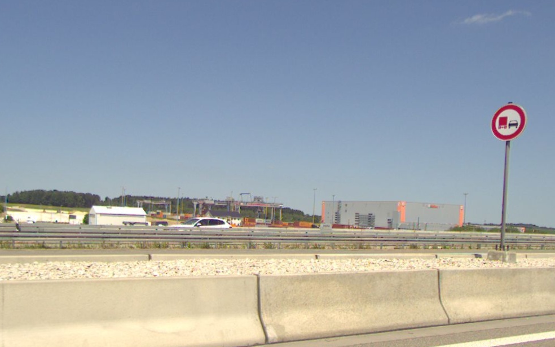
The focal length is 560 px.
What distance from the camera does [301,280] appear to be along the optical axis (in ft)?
24.7

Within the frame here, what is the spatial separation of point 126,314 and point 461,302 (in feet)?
19.1

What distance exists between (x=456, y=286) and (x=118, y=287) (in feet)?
19.4

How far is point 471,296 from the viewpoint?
9586 mm

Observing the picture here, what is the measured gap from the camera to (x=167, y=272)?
22.7ft

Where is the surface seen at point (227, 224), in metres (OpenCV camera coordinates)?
(-2.79, 2.75, 30.62)

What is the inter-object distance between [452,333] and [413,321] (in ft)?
2.45

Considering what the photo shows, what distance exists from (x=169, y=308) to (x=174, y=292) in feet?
0.62

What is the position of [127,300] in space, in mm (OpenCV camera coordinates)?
(-1671, 1353, 5946)

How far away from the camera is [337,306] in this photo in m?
7.80

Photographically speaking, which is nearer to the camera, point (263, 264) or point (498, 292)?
point (263, 264)

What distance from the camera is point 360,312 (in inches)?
315

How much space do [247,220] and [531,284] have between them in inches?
962

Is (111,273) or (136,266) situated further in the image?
(136,266)

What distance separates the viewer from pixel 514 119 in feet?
40.7

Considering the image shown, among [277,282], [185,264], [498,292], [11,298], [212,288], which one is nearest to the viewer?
[11,298]

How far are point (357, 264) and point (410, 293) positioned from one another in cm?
104

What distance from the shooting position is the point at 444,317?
29.2ft

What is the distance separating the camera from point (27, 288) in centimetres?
533

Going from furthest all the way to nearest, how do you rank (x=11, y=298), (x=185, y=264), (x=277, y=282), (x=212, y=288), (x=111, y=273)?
(x=185, y=264)
(x=277, y=282)
(x=212, y=288)
(x=111, y=273)
(x=11, y=298)

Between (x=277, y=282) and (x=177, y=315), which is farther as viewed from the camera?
(x=277, y=282)

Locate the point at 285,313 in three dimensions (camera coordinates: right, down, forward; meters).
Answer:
(0.09, 1.78, 7.27)

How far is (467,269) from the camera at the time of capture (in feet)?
31.8
